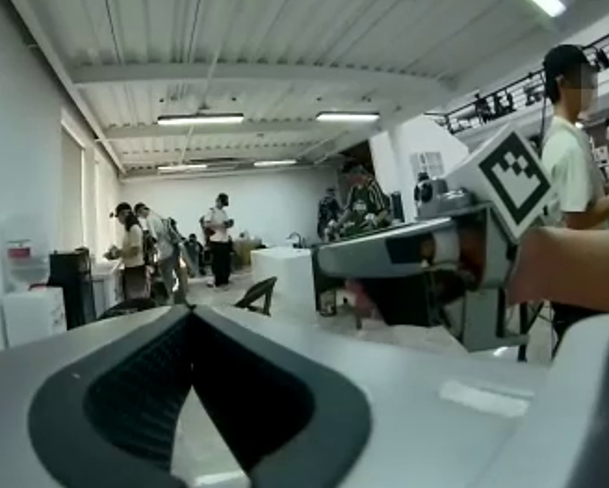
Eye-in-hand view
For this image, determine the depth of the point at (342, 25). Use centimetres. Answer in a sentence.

The distance from the camera to the point at (342, 25) is 240cm.

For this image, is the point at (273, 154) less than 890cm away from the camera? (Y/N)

Y.

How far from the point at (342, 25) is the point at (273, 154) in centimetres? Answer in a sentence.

Taking depth into account, the point at (273, 154) and the point at (342, 25) are 313cm apart.

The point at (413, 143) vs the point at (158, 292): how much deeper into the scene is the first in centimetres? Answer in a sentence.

Depth-wise, the point at (413, 143) exceeds the point at (158, 292) by 276cm.

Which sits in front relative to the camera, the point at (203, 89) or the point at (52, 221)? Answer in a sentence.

Of the point at (203, 89) and the point at (52, 221), the shallower in depth is the point at (52, 221).

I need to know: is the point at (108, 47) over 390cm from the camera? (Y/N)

N.

